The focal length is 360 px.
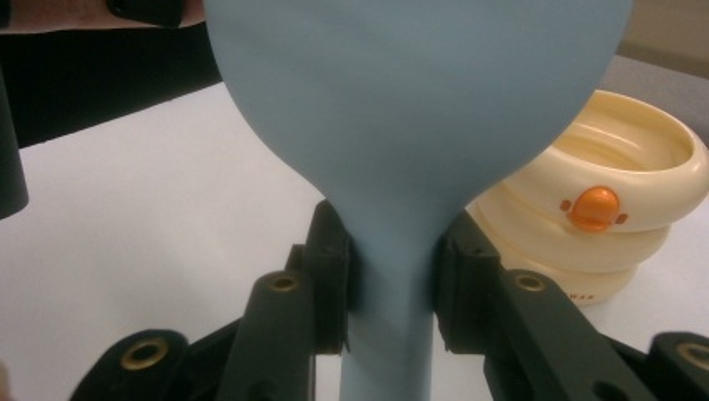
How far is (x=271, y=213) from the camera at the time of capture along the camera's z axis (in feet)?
0.911

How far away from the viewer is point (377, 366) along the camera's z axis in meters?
0.079

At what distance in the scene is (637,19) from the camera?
1.241 metres

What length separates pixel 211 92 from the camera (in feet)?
1.350

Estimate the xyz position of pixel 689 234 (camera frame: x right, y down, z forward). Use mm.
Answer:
(241, 25, 259)

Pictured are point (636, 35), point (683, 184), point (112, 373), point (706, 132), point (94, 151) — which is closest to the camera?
point (112, 373)

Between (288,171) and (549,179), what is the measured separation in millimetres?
207

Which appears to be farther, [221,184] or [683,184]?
[221,184]

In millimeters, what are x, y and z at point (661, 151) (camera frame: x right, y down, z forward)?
(166, -26, 194)

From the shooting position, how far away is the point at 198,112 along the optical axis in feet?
1.247

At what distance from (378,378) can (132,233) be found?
248mm

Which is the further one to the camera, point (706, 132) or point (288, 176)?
point (706, 132)

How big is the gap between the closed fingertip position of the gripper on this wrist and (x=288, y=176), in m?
0.208

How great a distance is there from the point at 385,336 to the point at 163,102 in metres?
0.408

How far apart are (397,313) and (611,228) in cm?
13.8

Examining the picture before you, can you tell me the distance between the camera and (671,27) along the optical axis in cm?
119.6

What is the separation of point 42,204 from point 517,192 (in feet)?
1.127

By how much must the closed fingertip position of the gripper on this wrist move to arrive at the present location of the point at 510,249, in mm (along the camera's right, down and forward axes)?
(82, 22, 98)

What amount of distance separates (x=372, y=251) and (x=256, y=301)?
0.092ft

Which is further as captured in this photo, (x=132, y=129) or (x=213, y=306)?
(x=132, y=129)

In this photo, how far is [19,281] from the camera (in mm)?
234

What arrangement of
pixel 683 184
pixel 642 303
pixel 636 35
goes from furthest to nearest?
pixel 636 35
pixel 642 303
pixel 683 184

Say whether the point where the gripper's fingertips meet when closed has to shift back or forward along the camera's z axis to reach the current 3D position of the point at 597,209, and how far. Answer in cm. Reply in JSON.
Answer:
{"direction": "forward", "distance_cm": 4.6}

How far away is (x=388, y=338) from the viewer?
3.09 inches

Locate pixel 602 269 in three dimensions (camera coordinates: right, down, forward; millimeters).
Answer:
(131, 37, 191)

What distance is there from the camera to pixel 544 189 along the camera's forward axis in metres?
0.171

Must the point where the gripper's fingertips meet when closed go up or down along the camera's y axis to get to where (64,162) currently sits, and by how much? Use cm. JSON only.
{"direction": "up", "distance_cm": 3.9}
